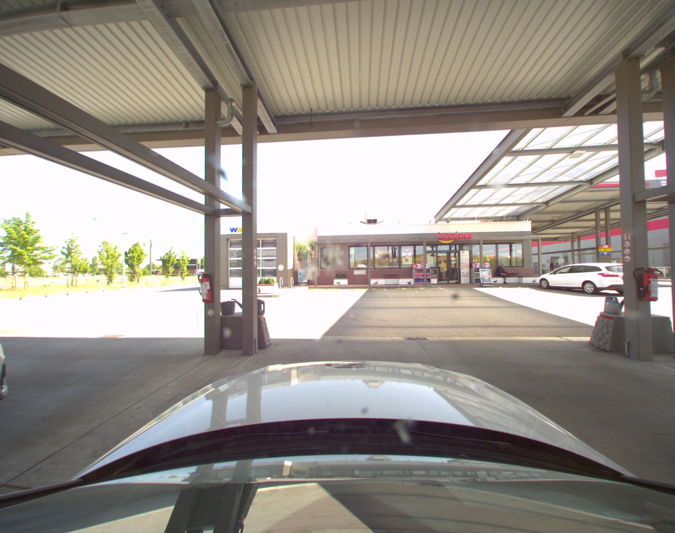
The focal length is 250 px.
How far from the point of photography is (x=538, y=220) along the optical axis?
79.1ft

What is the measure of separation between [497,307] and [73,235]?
37132 mm

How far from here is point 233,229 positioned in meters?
17.6

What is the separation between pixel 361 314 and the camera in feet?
26.1

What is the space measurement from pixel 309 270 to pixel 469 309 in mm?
12359

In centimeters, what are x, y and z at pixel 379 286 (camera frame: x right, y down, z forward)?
(251, 139, 1691)

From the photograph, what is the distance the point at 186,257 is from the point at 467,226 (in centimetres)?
3879

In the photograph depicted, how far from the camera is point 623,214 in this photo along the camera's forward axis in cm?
406

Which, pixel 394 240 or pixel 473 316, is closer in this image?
pixel 473 316

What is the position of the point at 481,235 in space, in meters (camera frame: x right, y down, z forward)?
(9.96, -2.06, 18.09)

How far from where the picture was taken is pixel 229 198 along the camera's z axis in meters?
3.66

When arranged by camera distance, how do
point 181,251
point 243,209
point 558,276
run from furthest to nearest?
point 181,251 > point 558,276 > point 243,209

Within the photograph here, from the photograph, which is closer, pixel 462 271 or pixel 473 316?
pixel 473 316

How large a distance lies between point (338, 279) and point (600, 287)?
546 inches

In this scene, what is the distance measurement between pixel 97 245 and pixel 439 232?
31741mm

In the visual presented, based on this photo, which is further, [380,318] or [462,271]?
[462,271]

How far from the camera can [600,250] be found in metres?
19.5

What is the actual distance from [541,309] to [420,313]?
13.5 feet

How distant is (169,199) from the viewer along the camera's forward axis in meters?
3.42

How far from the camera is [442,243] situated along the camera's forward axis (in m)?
18.3

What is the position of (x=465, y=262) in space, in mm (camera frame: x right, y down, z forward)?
(8878, -148, 18134)

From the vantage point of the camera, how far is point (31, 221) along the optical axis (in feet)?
70.6

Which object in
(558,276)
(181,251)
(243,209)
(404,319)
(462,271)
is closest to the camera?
(243,209)
